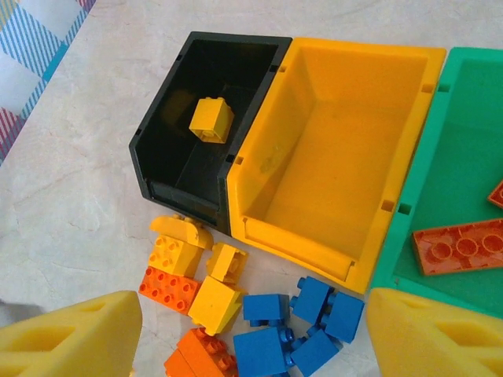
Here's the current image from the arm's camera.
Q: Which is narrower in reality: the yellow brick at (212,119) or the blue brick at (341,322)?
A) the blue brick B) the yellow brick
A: A
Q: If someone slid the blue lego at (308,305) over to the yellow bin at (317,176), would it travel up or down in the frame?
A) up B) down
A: A
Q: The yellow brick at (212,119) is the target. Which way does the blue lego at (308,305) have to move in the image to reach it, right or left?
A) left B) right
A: A
